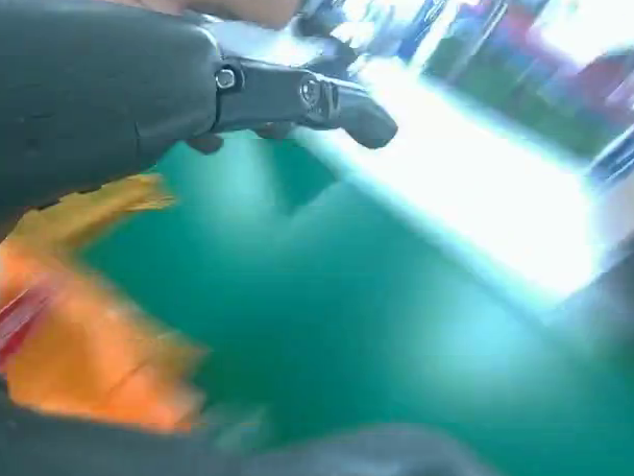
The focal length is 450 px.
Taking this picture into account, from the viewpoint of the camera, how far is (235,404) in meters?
0.26

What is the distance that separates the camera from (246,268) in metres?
0.34

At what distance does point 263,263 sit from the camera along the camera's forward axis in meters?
0.35

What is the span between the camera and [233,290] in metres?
0.32

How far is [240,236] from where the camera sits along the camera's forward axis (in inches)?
14.09

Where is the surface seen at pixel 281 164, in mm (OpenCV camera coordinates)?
(-38, -76, 460)

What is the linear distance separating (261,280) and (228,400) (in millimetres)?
101

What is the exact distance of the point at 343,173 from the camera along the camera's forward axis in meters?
0.50

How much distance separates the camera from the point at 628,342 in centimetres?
50.4

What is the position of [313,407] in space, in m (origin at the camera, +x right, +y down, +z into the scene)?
(-0.003, 0.106, 0.277)

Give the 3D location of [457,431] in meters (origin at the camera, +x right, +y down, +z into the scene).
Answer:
(0.096, 0.134, 0.312)

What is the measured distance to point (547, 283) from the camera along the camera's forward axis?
52.1 cm

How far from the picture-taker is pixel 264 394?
0.885ft
